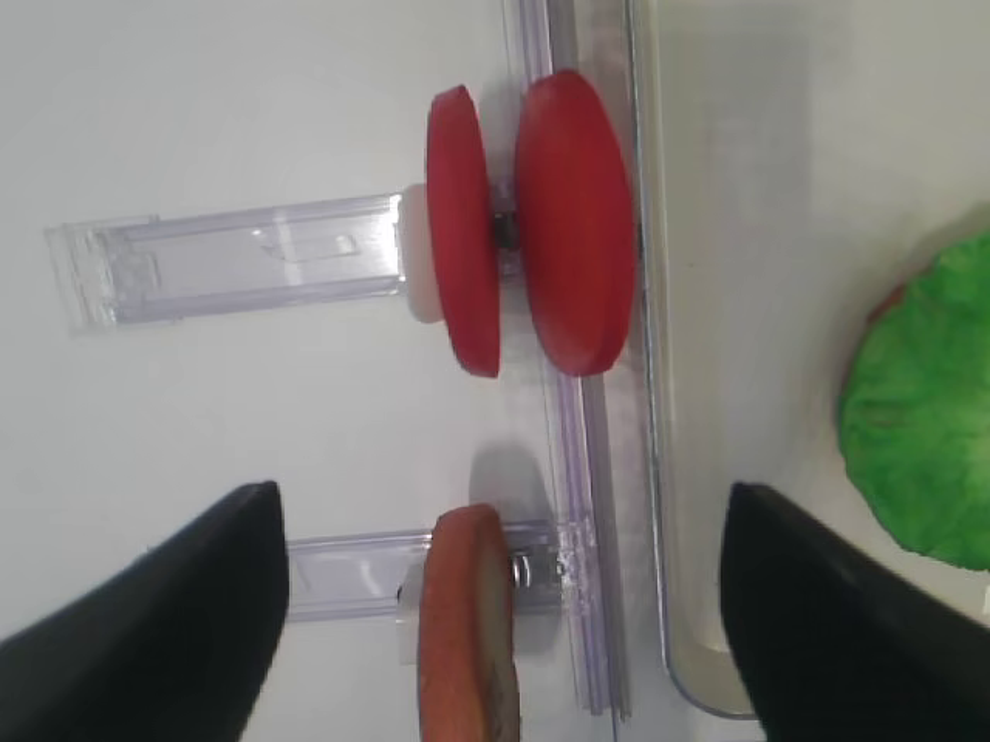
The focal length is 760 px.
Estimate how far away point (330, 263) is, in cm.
26.7
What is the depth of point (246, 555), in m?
0.103
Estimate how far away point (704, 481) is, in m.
0.278
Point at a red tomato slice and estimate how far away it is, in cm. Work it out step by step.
Position in the image: (466, 255)
Endpoints: (446, 91), (478, 374)
Span in the image = sqrt((478 - 446)**2 + (374 - 91)**2) = 285 px
True span ~ 7.3 cm
Distance from the camera = focal length * true span / span in the image = 760 * 7.3 / 285 = 19.5 cm
